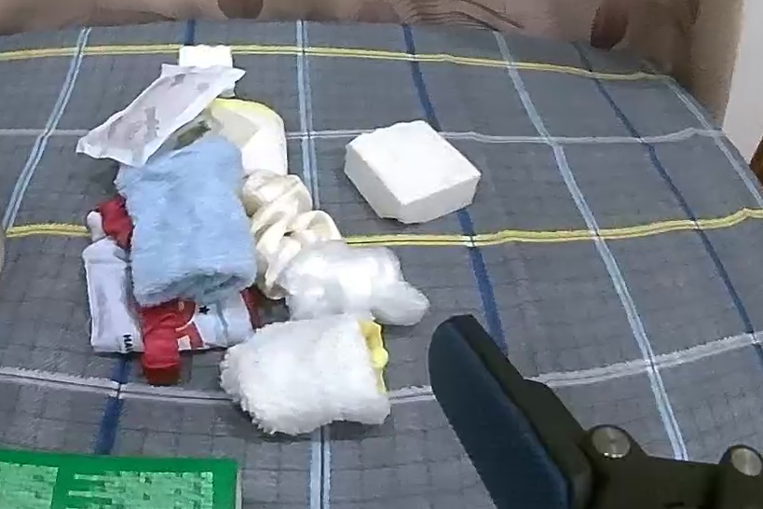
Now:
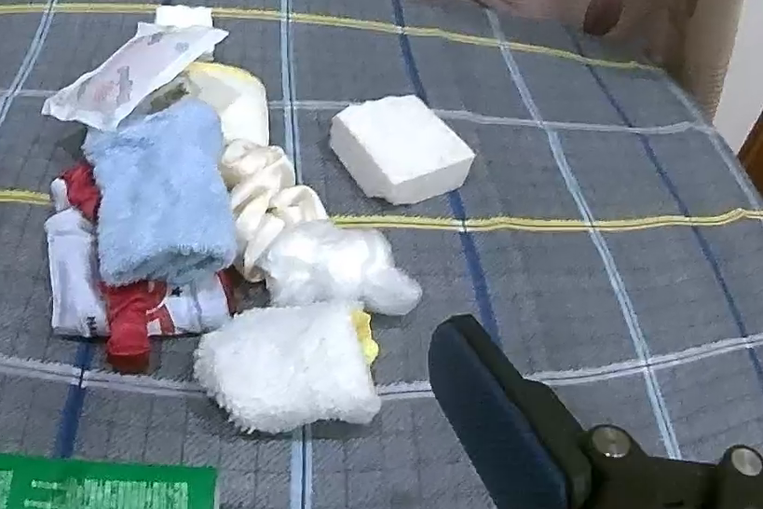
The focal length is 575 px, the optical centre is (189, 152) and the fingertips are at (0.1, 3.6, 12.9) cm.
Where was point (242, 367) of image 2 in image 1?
[262, 375]
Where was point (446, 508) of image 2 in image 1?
[454, 501]
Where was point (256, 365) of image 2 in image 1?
[274, 372]
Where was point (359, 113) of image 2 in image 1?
[370, 140]
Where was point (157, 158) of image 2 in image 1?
[183, 190]
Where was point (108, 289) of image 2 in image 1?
[142, 309]
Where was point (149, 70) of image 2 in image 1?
[174, 109]
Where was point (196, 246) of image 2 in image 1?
[219, 268]
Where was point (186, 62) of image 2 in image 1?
[208, 100]
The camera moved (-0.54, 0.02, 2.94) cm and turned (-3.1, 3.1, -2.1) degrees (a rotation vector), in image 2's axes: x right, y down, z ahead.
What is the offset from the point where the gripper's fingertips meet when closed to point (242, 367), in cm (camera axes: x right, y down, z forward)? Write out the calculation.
Match in image 1: (262, 375)
Lens distortion: too large to triangulate
Depth by eye ≈ 22.2 cm
Right of the camera ≈ 2.2 cm
Down from the camera ≈ 8.8 cm
From the fingertips = (right, down, depth) - fingertips = (2.2, 8.8, 22.2) - (0.1, 3.6, 12.9) = (2.1, 5.2, 9.3) cm
Would closing now pinch that exact spot? no
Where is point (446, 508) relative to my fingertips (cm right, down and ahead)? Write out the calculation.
Match in image 1: (454, 501)
Lens distortion: large, but it mostly cancels out here
Without the rotation = (454, 501) rotated by (3.1, -3.1, 2.1) degrees = (398, 461)
Shift in x = 398 - 446 = -48 px
Pixels from centre = 398 - 189 = 209 px
Depth = (focal length * move right - pixels from centre * move ahead) / shift = (575 * (-0.54) - 209 * 2.94) / (-48) = (-310.5 - 614.46) / (-48) = -924.96 / (-48) = 19.3 cm
Right of the camera ≈ 11.0 cm
Down from the camera ≈ 15.2 cm
From the fingertips = (right, down, depth) - fingertips = (11.0, 15.2, 19.3) - (0.1, 3.6, 12.9) = (10.9, 11.6, 6.4) cm
Would closing now pinch that exact spot? no
